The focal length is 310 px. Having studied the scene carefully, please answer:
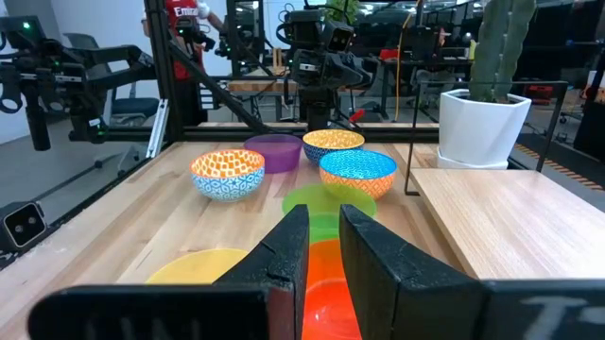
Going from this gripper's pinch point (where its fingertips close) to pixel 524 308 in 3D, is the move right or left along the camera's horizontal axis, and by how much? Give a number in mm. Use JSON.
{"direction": "right", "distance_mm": 16}

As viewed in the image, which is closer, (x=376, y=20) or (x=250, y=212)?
(x=250, y=212)

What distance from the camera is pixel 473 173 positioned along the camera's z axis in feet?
1.517

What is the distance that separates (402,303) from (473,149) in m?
0.560

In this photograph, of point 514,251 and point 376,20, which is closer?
point 514,251

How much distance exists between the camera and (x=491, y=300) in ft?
0.124

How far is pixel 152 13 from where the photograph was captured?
2.153 ft

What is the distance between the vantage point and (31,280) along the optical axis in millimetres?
329

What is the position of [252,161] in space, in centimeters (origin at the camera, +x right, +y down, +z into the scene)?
(-8.1, -1.6, 52.6)

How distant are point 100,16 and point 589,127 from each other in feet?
17.653

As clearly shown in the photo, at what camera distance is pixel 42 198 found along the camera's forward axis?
7.647 feet

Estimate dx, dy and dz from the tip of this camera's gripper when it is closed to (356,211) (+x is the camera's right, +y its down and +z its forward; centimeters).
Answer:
(0.8, -0.6, -0.8)

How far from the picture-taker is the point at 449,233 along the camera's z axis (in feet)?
1.099

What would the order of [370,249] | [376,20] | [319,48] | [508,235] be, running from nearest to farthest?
[370,249] < [508,235] < [319,48] < [376,20]

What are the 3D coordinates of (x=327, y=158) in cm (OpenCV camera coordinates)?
(4.4, -2.2, 50.7)

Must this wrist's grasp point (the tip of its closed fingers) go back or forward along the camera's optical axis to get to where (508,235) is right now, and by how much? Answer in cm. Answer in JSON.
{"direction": "forward", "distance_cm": 21.5}

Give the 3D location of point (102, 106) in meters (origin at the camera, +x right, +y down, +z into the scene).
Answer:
(-0.530, -0.175, 0.823)

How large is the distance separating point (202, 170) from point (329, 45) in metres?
0.313

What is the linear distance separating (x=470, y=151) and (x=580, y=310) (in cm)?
57.5

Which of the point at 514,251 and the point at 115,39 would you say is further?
the point at 115,39

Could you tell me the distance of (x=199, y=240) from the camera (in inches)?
15.48

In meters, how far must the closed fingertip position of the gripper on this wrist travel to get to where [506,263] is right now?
0.262

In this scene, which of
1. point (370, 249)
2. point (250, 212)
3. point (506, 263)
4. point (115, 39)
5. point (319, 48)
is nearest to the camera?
point (370, 249)

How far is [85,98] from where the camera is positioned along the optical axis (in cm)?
77.3

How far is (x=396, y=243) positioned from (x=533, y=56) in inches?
188.59

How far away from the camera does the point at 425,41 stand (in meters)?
2.944

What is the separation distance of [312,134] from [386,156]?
178 millimetres
